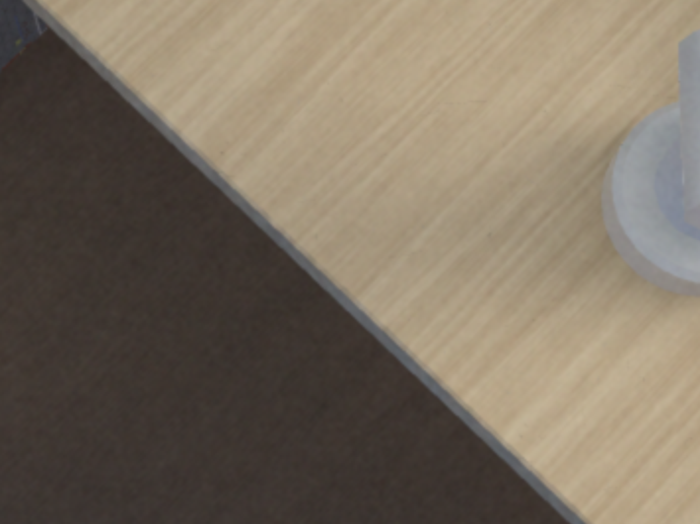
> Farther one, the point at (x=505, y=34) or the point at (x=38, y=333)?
The point at (x=38, y=333).
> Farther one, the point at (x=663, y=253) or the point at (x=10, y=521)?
The point at (x=10, y=521).
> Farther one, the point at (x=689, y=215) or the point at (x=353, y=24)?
The point at (x=353, y=24).
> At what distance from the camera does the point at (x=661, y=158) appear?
893 mm.
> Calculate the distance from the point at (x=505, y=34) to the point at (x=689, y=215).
183 mm.
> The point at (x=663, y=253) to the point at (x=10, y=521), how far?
996 mm.
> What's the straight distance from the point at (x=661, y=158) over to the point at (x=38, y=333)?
993 mm.
